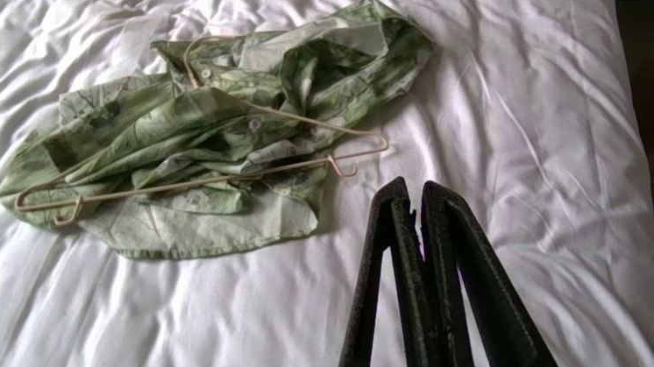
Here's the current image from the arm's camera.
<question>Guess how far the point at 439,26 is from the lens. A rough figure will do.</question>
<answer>Roughly 0.79 m.</answer>
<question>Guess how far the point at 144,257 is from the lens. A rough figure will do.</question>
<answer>Roughly 0.59 m.</answer>
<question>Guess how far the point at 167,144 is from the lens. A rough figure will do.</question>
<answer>Roughly 0.62 m.</answer>
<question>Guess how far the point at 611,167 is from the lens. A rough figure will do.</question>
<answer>Roughly 0.62 m.</answer>
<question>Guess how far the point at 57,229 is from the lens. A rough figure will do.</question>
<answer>Roughly 0.62 m.</answer>
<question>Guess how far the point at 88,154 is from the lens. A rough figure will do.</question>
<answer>Roughly 0.65 m.</answer>
